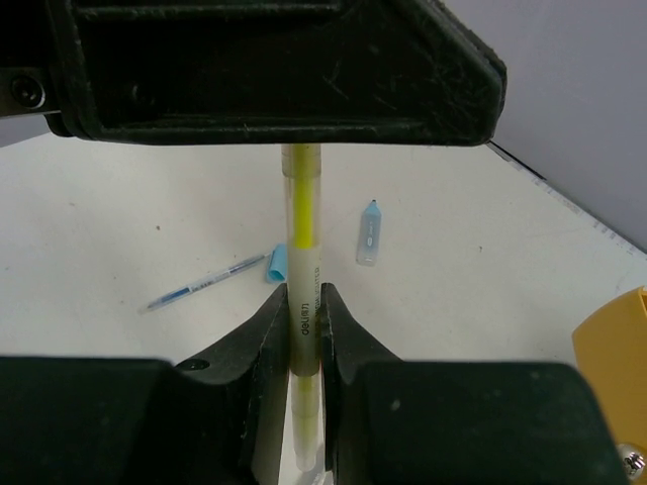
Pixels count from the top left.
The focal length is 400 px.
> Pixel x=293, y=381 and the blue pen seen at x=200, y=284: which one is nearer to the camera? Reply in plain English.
I'd say pixel x=293, y=381.
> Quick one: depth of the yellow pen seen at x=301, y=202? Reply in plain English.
Depth: 0.103 meters.
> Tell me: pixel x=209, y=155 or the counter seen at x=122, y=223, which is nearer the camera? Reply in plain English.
Looks like the counter seen at x=122, y=223.
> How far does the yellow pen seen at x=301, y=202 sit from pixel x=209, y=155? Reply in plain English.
0.509 meters or so.
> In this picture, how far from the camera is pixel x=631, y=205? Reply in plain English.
0.541 meters.
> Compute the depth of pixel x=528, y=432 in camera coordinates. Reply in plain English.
About 0.031 meters.
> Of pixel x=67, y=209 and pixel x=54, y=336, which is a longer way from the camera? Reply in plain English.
It would be pixel x=67, y=209.
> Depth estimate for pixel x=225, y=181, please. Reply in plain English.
Approximately 0.543 meters.
